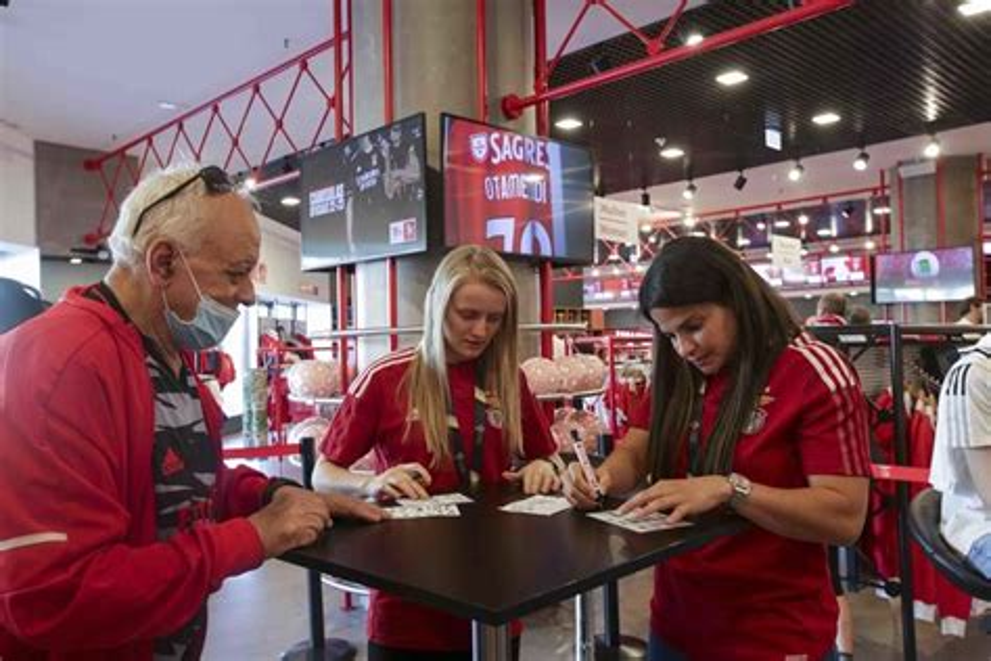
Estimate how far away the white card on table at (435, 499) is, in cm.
176.1
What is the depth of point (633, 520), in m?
1.468
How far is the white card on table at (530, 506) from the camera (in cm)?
169.5
